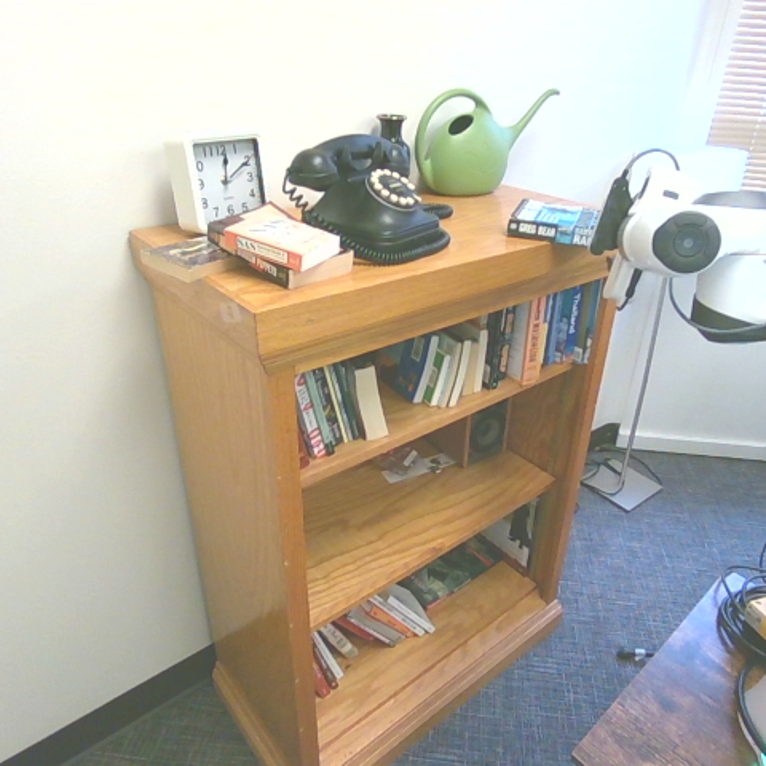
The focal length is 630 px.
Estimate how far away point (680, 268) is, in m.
0.71
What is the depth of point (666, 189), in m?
0.82
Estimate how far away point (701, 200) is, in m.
0.74
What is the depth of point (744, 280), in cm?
73.3
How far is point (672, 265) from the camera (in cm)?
71.1
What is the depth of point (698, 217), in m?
0.69
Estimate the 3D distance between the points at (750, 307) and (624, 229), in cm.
18.3
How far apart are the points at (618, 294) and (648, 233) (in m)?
0.18
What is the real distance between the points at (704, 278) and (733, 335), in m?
0.08
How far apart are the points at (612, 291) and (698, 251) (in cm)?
20.2
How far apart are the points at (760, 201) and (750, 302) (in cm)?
11.3
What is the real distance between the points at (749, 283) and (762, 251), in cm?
3.7
